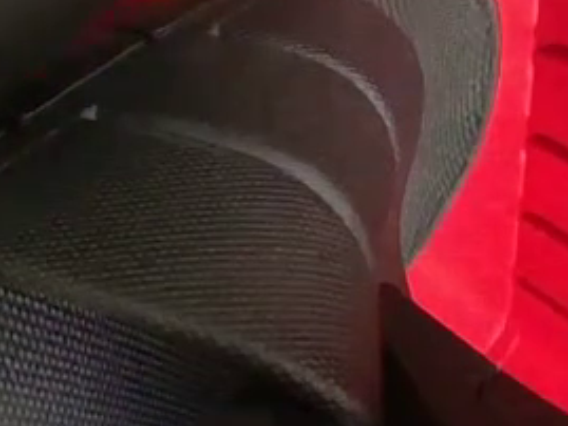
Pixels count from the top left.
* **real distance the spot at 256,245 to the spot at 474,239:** 171 mm
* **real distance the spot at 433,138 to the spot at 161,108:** 75 mm
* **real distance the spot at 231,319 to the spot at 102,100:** 42 mm
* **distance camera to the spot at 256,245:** 85 mm
